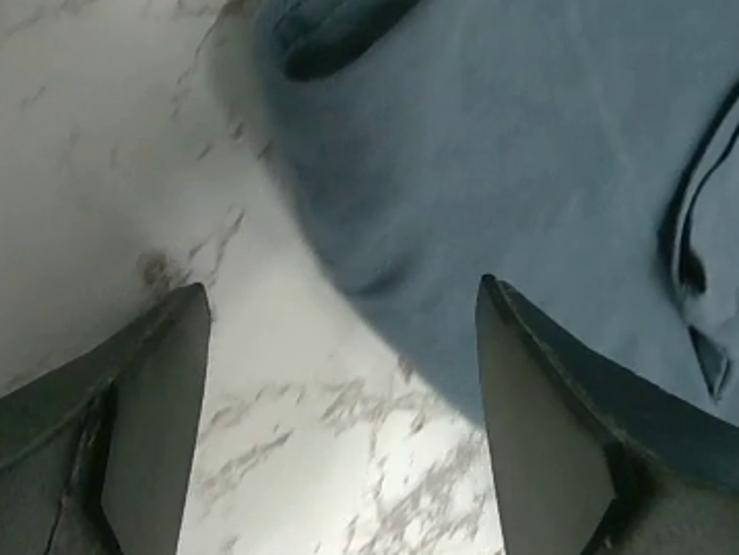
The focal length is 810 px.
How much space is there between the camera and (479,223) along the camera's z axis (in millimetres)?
190

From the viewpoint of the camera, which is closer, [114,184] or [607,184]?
[114,184]

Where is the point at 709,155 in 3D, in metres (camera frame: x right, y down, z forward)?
(0.101, -0.037, 0.242)

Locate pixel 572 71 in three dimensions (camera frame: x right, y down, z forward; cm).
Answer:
(4.9, -5.0, 19.4)

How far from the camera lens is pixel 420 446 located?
0.22m

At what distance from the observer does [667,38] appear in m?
0.21

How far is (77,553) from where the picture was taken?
3.22 inches

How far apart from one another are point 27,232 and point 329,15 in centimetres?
6.9

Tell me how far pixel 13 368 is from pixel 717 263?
0.720ft

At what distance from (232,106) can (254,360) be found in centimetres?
5.2

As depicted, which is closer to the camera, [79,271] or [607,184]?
[79,271]

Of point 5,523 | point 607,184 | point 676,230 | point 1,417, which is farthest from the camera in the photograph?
point 676,230

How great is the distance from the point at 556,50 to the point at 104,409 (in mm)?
139

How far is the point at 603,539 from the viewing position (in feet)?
0.25

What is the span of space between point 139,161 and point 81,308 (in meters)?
0.03

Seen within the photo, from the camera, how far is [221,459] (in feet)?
0.55

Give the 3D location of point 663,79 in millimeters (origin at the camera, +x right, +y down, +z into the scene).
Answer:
(81, -55, 220)

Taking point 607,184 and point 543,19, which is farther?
point 607,184

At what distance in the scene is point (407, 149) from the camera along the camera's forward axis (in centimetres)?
16.4

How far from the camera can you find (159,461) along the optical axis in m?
0.12

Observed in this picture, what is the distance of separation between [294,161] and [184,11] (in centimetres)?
3.6

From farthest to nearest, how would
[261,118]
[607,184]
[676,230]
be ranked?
[676,230] → [607,184] → [261,118]

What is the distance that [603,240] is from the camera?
227 millimetres
